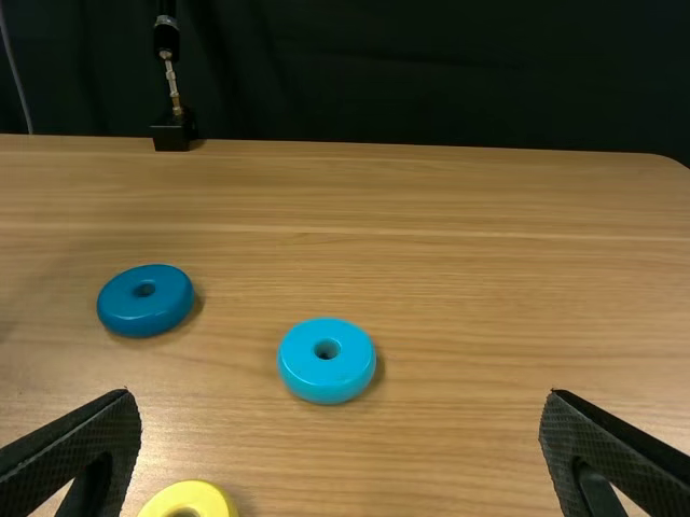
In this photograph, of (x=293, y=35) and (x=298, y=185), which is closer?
(x=298, y=185)

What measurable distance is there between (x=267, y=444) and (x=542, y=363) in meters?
0.192

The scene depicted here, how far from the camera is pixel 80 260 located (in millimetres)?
370

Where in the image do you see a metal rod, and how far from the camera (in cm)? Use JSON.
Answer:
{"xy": [174, 87], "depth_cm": 56.4}

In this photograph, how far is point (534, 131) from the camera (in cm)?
66.4

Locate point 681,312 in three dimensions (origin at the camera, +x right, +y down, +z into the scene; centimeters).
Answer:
(27.6, 4.2, 33.2)

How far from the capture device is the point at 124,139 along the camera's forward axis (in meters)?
0.598

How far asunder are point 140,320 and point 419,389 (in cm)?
19.5

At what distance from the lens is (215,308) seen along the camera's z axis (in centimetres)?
32.4

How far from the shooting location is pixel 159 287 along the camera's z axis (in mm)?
311

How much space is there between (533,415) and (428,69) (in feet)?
1.767

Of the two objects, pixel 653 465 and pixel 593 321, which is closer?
pixel 653 465

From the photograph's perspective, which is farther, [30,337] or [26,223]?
[26,223]

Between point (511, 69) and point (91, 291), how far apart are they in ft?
2.036

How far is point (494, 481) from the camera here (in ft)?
0.730

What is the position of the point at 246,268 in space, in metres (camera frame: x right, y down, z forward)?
(-0.080, 0.007, 0.365)

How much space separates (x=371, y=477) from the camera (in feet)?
0.732

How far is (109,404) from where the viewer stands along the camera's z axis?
3.33 inches

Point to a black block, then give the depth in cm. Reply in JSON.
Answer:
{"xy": [170, 134], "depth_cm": 55.3}
